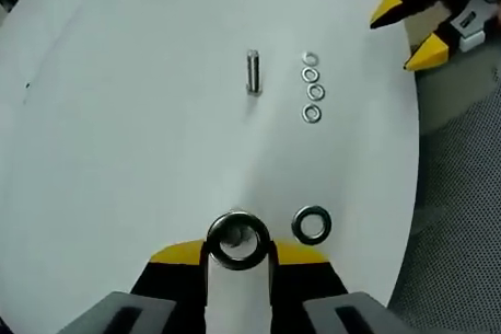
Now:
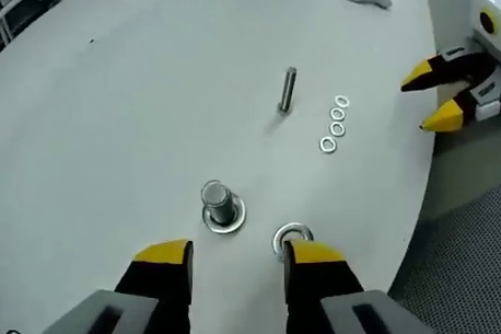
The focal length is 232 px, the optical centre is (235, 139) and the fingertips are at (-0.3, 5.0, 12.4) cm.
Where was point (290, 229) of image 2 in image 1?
[305, 212]
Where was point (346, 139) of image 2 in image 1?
[327, 100]
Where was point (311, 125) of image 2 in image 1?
[287, 96]
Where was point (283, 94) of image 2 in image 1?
[250, 78]
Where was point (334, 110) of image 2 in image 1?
[305, 70]
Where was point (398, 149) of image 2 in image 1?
[382, 93]
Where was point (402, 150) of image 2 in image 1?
[386, 93]
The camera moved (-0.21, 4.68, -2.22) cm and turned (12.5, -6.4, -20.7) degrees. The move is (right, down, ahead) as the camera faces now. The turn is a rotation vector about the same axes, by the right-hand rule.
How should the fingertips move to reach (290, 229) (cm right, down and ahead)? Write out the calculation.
Same point in image 1: (305, 212)
Lens distortion: small
Corrected for the turn = (305, 212) rotated by (-12.5, 6.4, 20.7) degrees = (298, 305)
Parallax in y = 305 - 229 = 76 px
Pixels from centre = 305 - 139 = 166 px
Depth = (focal length * move down - pixels from centre * move ahead) / parallax = (232 * 4.68 - 166 * (-2.22)) / 76 = (1085.76 - (-368.52)) / 76 = 1454.28 / 76 = 19.1 cm
Right of the camera ≈ 4.9 cm
Down from the camera ≈ 8.0 cm
Offset = (right, down, depth) - fingertips = (4.9, 8.0, 19.1) - (-0.3, 5.0, 12.4) = (5.2, 3.0, 6.7) cm
If I closed now, would that point be between the fingertips? no
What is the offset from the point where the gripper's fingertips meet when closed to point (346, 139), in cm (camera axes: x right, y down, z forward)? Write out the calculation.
Same point in image 1: (327, 100)
Lens distortion: small
Corrected for the turn = (327, 100) rotated by (-12.5, 6.4, 20.7) degrees = (358, 191)
Parallax in y = 191 - 139 = 52 px
Pixels from centre = 191 - 139 = 52 px
Depth = (focal length * move down - pixels from centre * move ahead) / parallax = (232 * 4.68 - 52 * (-2.22)) / 52 = (1085.76 - (-115.44)) / 52 = 1201.2 / 52 = 23.1 cm
Right of the camera ≈ 12.0 cm
Down from the camera ≈ 0.0 cm
Offset = (right, down, depth) - fingertips = (12.0, 0.0, 23.1) - (-0.3, 5.0, 12.4) = (12.3, -5.0, 10.7) cm
If I closed now, would that point be between the fingertips? no
